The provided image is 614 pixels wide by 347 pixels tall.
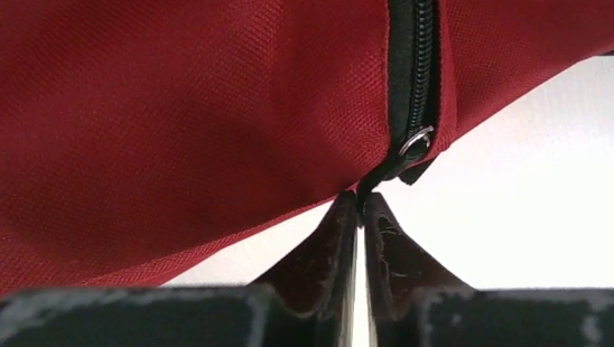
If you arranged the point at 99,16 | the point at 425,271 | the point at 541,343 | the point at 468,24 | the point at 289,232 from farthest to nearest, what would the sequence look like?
the point at 289,232, the point at 468,24, the point at 99,16, the point at 425,271, the point at 541,343

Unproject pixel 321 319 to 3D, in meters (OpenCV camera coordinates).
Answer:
(0.001, 0.013, 0.043)

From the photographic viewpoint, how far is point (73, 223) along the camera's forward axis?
14.3cm

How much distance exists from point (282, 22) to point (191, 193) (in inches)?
2.25

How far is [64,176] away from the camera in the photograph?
13.9cm

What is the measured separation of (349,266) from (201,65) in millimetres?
77

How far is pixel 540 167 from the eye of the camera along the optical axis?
274 millimetres

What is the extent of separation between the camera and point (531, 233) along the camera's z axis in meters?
0.291

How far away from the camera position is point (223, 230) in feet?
0.502

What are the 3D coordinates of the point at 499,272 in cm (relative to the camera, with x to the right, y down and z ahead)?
(12.2, 6.3, 29.7)

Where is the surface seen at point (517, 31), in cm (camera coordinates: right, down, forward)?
(7.7, -5.2, 16.7)

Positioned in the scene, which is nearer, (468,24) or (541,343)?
(541,343)

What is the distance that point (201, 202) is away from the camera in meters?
0.150

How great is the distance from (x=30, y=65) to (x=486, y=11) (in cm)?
14.1

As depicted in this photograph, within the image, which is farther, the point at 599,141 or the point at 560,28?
the point at 599,141

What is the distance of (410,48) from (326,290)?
0.070 meters

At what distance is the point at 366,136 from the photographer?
5.34 inches

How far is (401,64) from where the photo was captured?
0.403 feet

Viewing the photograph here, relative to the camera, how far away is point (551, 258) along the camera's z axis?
30.3 cm

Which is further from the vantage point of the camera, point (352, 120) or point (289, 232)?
point (289, 232)

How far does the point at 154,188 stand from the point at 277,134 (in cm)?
3.9

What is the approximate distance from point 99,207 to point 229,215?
3.6 centimetres

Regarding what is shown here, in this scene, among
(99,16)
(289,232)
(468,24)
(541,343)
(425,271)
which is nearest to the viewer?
(541,343)
